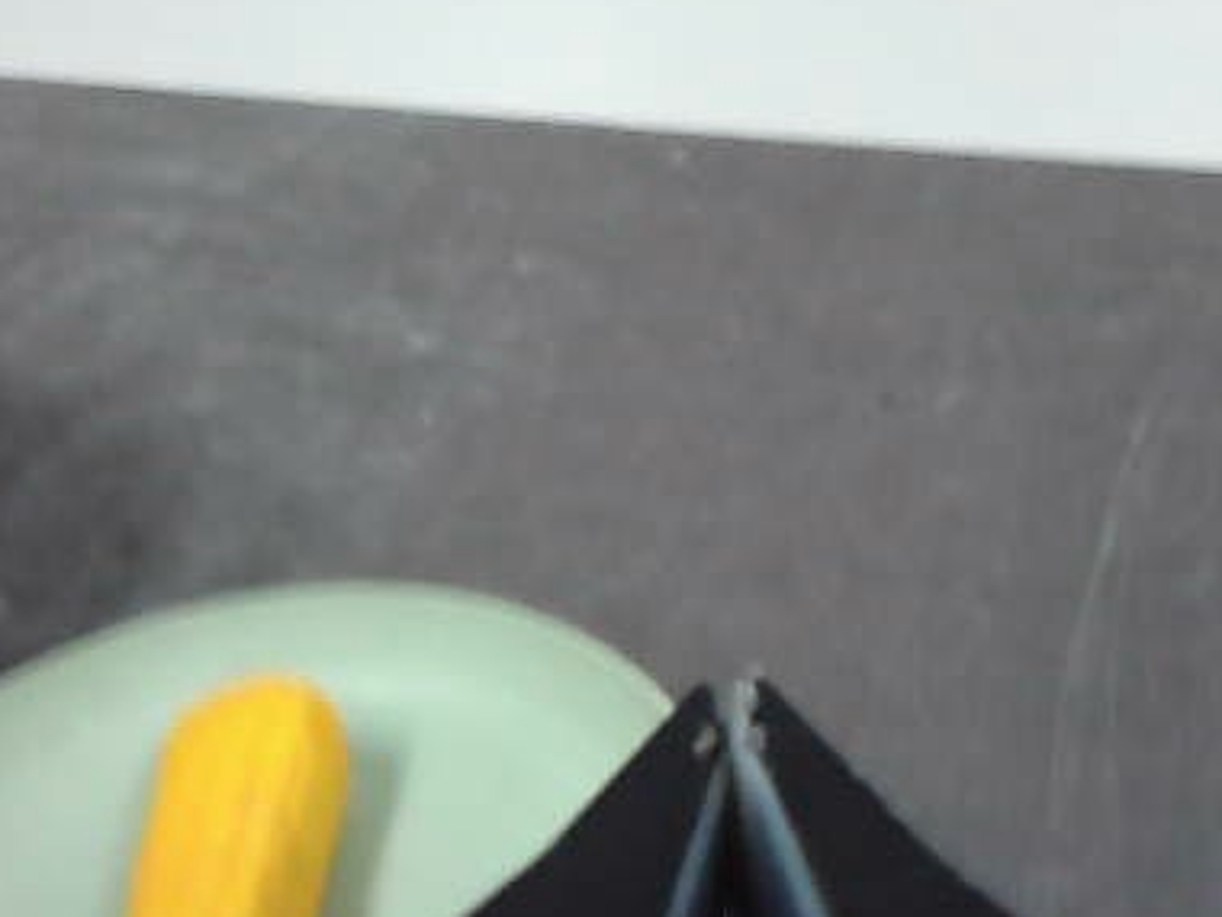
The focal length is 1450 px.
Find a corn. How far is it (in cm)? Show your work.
Position in the image: (252, 773)
Edge pixels: (148, 823), (330, 863)
Span in pixels = √((330 - 148)² + (863 - 823)²) = 186 px
True span ≈ 3.9 cm
Distance = focal length × true span / span in pixels = 1450 × 3.9 / 186 = 30.4 cm
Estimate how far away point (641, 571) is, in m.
0.447
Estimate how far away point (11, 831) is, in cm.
34.2
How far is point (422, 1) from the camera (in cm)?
79.9
